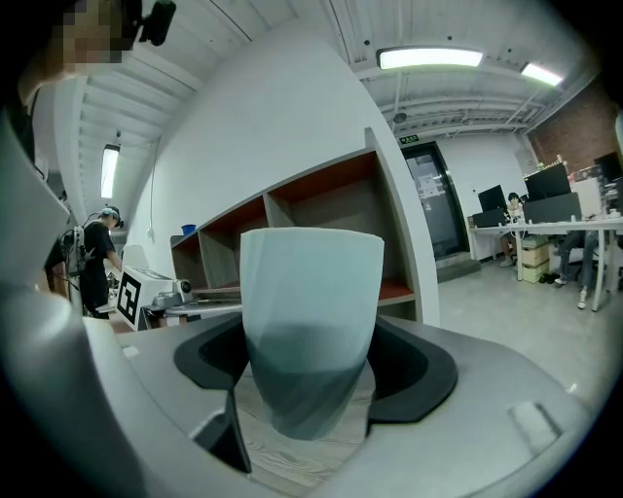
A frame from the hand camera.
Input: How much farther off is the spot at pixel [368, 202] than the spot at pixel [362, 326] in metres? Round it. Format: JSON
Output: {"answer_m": 0.30}
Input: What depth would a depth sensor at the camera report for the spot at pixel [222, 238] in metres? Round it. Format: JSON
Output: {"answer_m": 0.51}
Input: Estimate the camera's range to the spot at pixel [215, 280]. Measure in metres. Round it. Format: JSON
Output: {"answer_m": 0.44}
